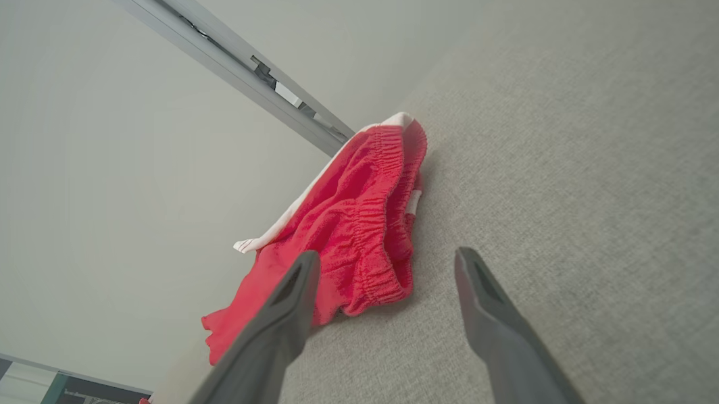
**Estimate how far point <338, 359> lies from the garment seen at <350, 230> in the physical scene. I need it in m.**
0.07 m.

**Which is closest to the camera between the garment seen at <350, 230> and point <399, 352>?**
Point <399, 352>.

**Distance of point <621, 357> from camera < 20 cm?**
Yep.

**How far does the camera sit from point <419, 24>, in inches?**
23 in.

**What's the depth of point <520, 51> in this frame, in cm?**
23 cm.

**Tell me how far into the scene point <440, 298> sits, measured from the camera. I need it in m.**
0.15 m.

